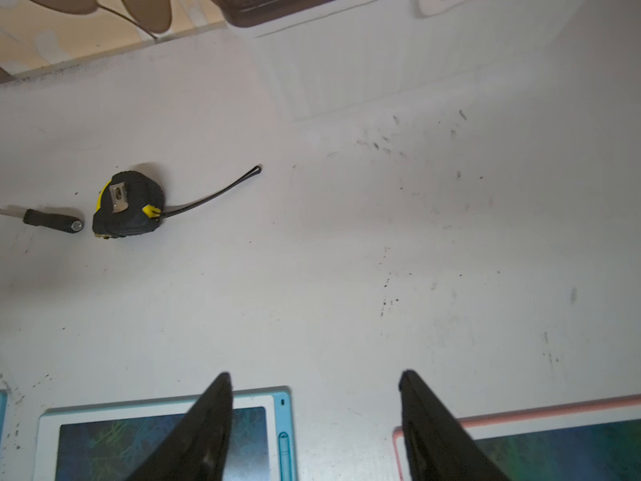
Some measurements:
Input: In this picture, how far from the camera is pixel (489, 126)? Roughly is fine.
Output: 294 mm
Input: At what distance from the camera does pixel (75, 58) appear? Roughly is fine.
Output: 399 mm
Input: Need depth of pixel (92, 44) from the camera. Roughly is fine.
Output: 387 mm
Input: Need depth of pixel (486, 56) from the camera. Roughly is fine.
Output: 291 mm
